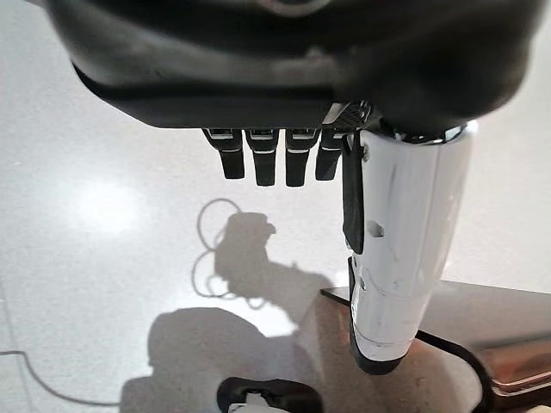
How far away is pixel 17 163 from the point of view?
0.555 meters

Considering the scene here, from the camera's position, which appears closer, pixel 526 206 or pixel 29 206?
pixel 29 206

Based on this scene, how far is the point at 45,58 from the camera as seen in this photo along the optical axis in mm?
630

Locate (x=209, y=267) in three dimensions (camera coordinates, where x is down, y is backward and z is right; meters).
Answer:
(0.127, -0.556, -0.146)

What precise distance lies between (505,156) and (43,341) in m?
1.144

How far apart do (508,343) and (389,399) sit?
0.385 m

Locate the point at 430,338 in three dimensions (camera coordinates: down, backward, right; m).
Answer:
(0.129, -0.267, 0.141)

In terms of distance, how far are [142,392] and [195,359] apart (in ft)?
0.312

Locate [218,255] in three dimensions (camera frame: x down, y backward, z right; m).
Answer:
(0.107, -0.566, -0.131)

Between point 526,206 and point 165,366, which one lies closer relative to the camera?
point 165,366

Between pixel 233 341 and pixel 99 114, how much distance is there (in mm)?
558

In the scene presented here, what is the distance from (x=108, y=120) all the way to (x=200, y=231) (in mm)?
324

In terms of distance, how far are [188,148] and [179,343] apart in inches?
15.53

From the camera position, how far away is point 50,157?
56.8cm

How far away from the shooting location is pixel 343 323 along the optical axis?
22.33 inches

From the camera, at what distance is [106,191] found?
1.857 feet

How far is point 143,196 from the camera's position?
0.575 m

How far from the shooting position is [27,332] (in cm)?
47.4

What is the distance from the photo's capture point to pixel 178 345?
1.657ft

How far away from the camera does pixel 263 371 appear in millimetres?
515
